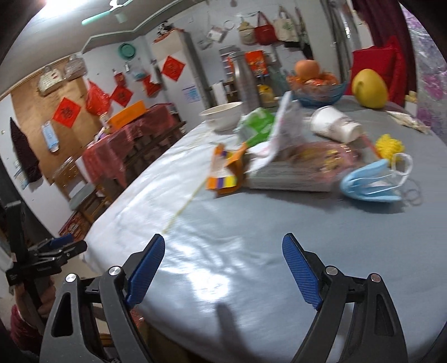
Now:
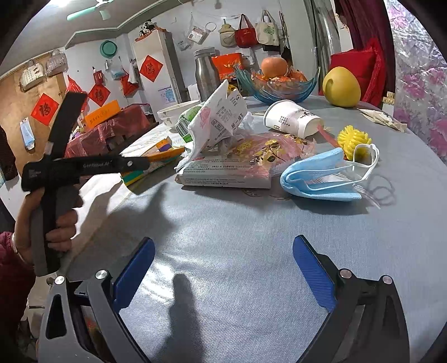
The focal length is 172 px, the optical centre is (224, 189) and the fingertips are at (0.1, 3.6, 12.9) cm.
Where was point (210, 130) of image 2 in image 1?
[280, 139]
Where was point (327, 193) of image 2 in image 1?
[377, 196]
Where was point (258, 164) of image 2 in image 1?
[323, 171]
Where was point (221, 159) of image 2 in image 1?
[288, 165]
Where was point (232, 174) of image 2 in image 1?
[302, 179]
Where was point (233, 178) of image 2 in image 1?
[303, 182]
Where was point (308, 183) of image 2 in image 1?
[362, 188]
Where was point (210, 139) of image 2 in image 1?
[279, 147]
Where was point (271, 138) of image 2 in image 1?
[329, 147]
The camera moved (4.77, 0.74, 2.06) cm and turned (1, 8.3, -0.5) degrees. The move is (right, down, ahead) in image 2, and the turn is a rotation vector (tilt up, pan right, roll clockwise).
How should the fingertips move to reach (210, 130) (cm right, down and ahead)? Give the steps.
Same point in image 1: (280, 139)
Lens distortion: too large to triangulate
Depth by eye ≈ 15.4 cm
Right of the camera ≈ -1.3 cm
Down from the camera ≈ -5.5 cm
From the fingertips = (right, down, depth) - fingertips = (-1.3, -5.5, 15.4) - (0.1, 3.6, 12.9) = (-1.4, -9.1, 2.5) cm
Is that point where the fingertips would close? no
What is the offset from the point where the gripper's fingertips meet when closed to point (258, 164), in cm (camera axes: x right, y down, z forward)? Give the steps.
Same point in image 1: (323, 171)
Lens distortion: too large to triangulate
Depth by eye ≈ 14.2 cm
Right of the camera = (x - centre x) · depth / focal length = (258 - 224) · 14.2 / 172 = 2.8 cm
Down from the camera = (y - centre y) · depth / focal length = (164 - 189) · 14.2 / 172 = -2.1 cm
From the fingertips = (right, down, depth) - fingertips = (2.8, -2.1, 14.2) - (0.1, 3.6, 12.9) = (2.7, -5.7, 1.3) cm
Is that point where the fingertips would close? no
